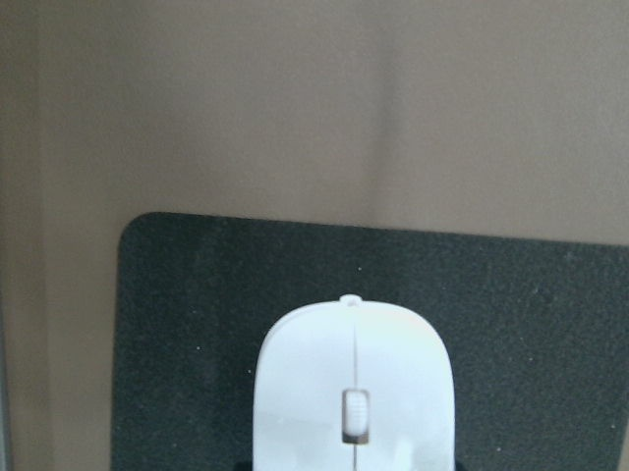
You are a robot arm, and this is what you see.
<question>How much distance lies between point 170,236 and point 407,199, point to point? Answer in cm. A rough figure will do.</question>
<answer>~8 centimeters</answer>
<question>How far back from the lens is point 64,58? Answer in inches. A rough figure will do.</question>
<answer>Roughly 5 inches.</answer>
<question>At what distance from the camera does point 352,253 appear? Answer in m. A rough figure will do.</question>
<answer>It's roughly 0.16 meters from the lens.</answer>
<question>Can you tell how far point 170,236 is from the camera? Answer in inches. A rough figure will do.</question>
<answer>That's 6 inches.</answer>
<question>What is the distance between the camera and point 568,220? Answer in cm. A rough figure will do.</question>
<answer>About 17 centimeters.</answer>
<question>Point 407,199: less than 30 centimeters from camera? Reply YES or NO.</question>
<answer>YES</answer>
